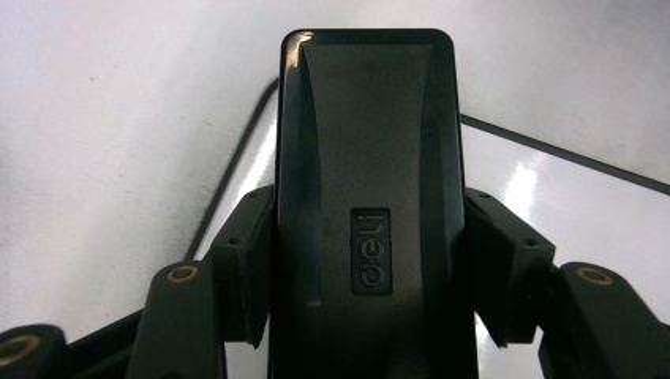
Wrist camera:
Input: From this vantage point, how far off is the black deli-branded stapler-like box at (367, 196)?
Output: Around 0.080 metres.
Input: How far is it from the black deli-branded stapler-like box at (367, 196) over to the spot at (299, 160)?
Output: Around 0.018 metres.
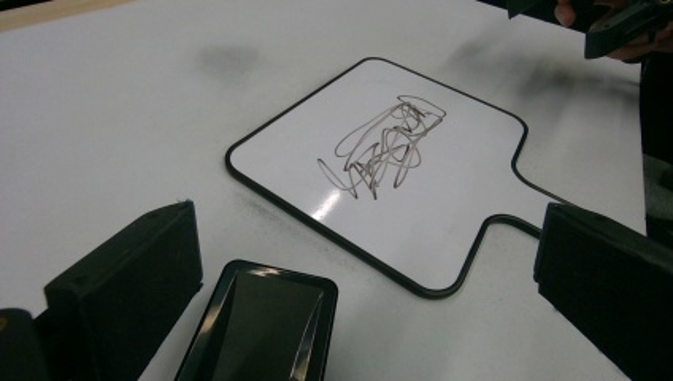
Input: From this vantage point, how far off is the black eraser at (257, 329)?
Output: Around 0.127 metres.
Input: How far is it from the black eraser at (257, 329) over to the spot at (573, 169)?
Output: Around 0.262 metres.
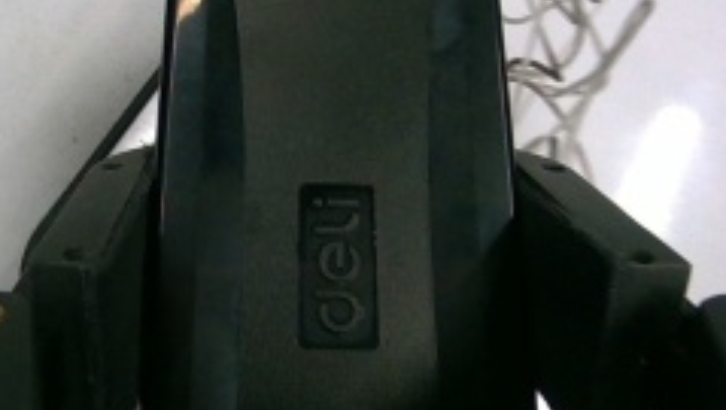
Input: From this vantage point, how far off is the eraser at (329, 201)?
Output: Around 0.079 metres.
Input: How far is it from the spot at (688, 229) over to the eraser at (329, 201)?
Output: Around 0.117 metres.
